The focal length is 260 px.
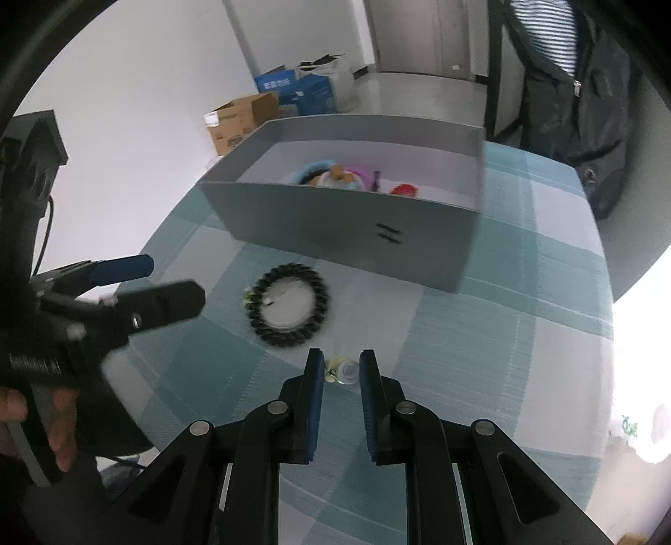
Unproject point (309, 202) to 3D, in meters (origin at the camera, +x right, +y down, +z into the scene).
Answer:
(-0.017, -0.045, 0.126)

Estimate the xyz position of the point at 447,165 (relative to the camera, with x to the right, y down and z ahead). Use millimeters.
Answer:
(77, -93, 165)

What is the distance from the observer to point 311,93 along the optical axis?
36.96 inches

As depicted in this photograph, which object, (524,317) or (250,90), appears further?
(250,90)

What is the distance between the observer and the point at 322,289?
0.490 ft

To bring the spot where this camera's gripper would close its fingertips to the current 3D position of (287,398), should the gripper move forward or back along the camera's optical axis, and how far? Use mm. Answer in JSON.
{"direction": "back", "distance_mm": 44}

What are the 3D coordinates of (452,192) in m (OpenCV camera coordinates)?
(0.086, -0.077, 0.180)

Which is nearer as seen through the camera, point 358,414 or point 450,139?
point 358,414

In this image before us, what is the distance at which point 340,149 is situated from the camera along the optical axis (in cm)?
19.2

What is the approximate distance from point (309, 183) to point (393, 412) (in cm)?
17.6

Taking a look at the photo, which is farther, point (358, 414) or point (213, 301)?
point (213, 301)

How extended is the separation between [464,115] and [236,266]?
1.480 meters

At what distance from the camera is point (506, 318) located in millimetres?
125

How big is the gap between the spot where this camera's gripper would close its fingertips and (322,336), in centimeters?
2.1

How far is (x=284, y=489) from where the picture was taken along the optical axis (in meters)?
0.100

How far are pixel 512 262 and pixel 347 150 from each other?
153 mm

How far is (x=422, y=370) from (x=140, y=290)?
0.136 m

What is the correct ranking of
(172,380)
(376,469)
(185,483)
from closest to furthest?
1. (185,483)
2. (376,469)
3. (172,380)

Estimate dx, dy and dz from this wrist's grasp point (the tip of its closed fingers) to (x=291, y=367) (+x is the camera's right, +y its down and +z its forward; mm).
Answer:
(-29, 6, 7)

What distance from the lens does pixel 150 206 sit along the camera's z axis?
0.749 metres

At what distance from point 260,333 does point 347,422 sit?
7.0 cm

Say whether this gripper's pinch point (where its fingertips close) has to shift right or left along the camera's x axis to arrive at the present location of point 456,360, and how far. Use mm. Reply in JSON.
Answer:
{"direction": "right", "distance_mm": 57}

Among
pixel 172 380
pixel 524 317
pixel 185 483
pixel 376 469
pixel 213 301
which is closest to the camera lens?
pixel 185 483

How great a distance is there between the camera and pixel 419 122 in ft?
0.479

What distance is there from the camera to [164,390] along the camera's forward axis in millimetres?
140

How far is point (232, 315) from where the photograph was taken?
0.532 ft

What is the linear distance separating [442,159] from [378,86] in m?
1.924
